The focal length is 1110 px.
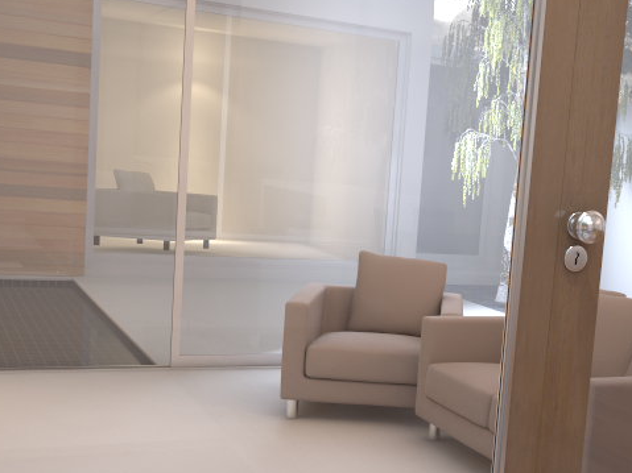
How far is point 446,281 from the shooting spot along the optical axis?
239 cm

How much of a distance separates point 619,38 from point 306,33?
695 mm

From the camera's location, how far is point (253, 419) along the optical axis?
2303 millimetres

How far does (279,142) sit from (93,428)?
0.63 m

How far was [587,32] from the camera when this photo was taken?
7.96 feet

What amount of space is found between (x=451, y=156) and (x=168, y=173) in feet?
1.82

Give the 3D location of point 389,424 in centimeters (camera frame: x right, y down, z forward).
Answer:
(16, 40, 239)

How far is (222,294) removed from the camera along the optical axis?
226 cm

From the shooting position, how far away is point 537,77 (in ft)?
7.86

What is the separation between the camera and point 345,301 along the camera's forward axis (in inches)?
91.9

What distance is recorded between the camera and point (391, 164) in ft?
7.67

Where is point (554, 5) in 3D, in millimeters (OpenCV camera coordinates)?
(493, -499, 2396)

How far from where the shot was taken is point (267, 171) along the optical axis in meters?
2.27

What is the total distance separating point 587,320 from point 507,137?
464 millimetres

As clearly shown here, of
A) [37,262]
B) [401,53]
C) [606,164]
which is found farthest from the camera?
[606,164]

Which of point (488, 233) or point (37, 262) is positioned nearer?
point (37, 262)

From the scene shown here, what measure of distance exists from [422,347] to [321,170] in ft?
1.40

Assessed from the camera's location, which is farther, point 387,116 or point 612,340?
point 612,340

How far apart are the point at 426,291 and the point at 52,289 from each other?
699mm

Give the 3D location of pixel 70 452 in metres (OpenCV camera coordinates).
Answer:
(-0.42, 0.40, 2.21)

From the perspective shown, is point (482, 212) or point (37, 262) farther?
point (482, 212)

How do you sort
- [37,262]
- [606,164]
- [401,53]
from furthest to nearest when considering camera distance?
[606,164]
[401,53]
[37,262]

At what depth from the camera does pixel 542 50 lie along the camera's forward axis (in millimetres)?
2398
